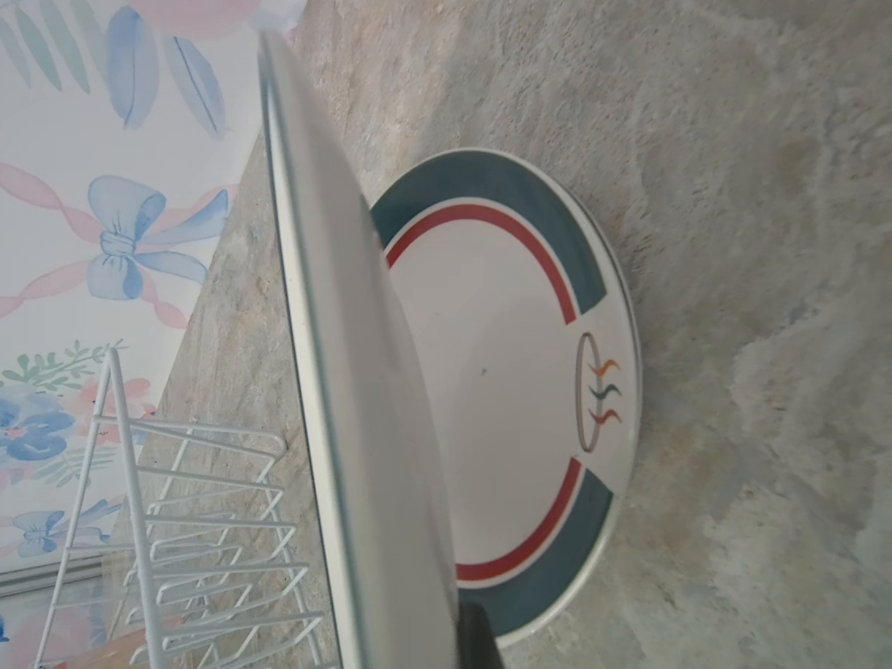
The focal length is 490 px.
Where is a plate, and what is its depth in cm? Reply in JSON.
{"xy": [504, 271], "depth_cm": 18.8}
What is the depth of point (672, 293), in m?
0.160
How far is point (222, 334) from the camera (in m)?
0.464
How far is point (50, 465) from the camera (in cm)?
67.4
